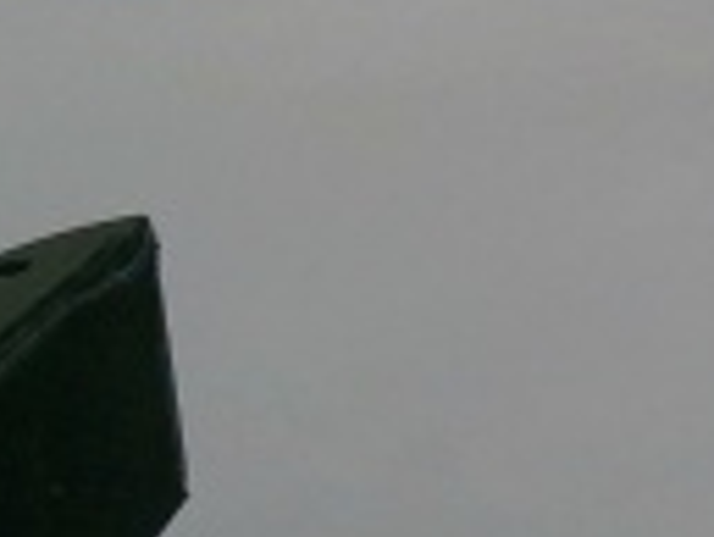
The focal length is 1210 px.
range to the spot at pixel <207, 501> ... 213 mm
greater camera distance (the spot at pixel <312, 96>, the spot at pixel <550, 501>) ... The spot at pixel <312, 96>
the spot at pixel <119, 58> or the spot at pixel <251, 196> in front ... The spot at pixel <251, 196>
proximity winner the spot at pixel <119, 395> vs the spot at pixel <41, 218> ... The spot at pixel <119, 395>
